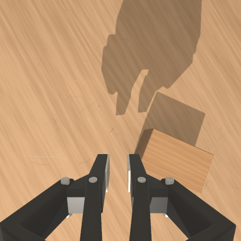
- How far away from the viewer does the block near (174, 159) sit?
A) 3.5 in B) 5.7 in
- B)
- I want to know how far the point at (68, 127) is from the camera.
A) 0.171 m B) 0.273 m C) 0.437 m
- A)
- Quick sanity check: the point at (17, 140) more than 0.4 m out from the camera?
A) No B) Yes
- A)
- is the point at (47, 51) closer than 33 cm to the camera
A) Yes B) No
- A)
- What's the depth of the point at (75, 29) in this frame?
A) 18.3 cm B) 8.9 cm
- A)
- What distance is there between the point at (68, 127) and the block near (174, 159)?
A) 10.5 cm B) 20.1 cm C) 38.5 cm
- A)
